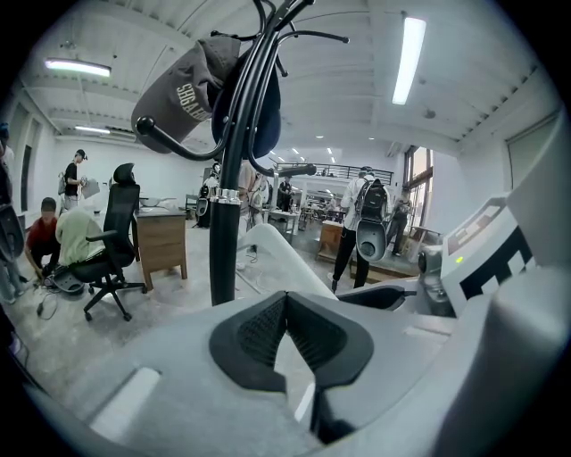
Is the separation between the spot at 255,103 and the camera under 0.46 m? Yep.
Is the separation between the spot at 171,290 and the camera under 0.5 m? Nope.
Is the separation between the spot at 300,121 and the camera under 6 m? Yep.
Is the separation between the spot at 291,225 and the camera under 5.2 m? Yep.
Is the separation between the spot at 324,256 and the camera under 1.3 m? Nope.
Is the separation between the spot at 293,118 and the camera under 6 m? Yep.
